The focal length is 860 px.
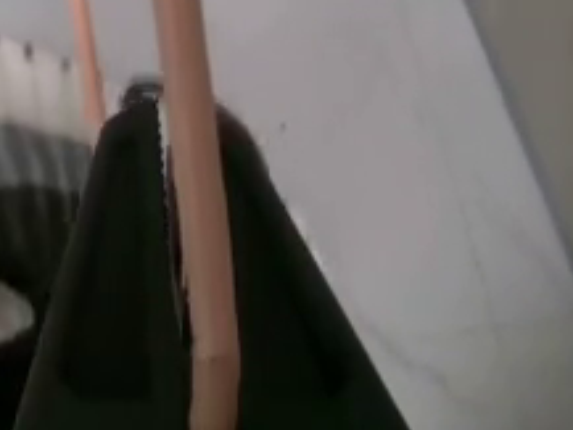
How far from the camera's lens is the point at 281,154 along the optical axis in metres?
1.273

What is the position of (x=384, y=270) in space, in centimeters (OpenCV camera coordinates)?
(12.9, 7.6, 127.3)

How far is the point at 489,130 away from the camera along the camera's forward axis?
1389 mm

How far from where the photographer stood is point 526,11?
1.353 meters

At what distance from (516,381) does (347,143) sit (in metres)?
0.401

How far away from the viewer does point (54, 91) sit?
0.749 meters

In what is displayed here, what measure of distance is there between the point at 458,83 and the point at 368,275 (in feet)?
1.156

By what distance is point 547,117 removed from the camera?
4.418ft

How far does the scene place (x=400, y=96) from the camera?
135.8 cm

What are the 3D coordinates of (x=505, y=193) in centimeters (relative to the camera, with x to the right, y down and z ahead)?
(31.3, -3.4, 136.6)

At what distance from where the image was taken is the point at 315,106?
130.9cm

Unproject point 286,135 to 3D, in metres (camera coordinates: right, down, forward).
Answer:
(-0.005, -0.118, 1.283)

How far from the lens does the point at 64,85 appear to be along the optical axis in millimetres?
737

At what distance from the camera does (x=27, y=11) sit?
1.207m
